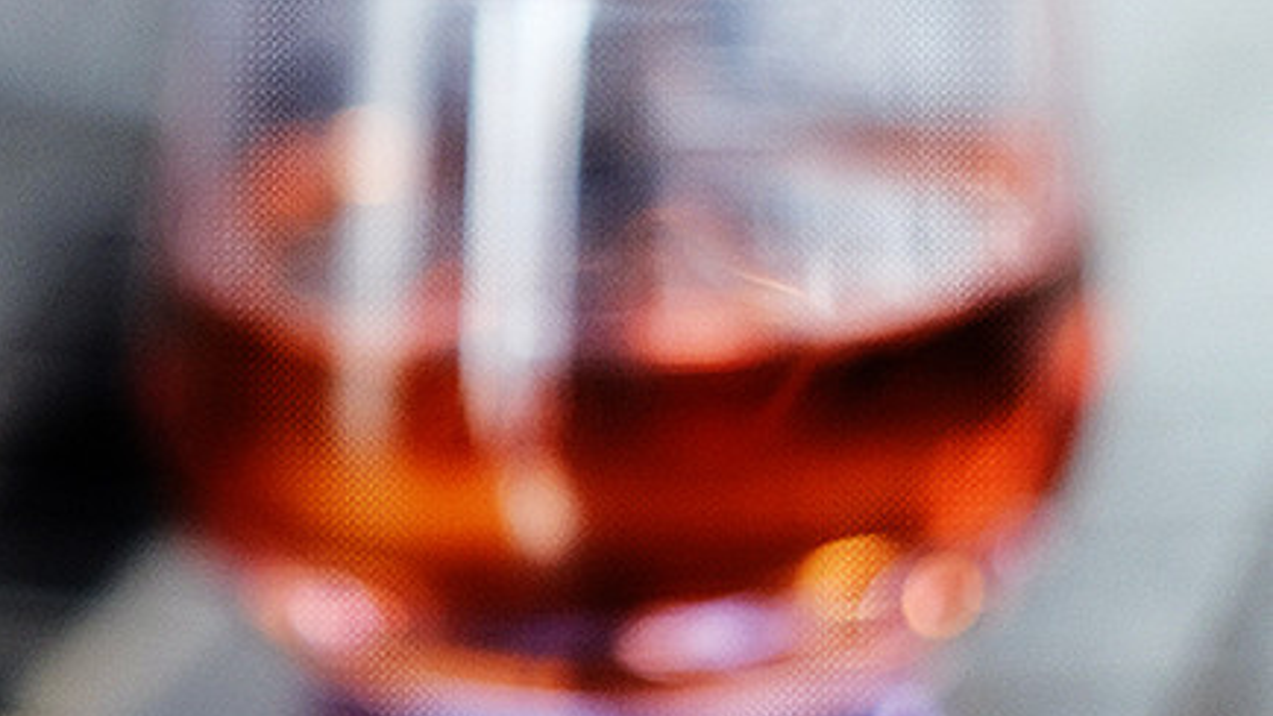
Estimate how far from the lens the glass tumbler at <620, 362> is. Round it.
The distance from the camera to the glass tumbler at <620, 362> is 33 centimeters.
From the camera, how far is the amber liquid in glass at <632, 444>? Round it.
Looking through the camera, the amber liquid in glass at <632, 444> is about 33 centimeters away.
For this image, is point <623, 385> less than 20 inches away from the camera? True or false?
True
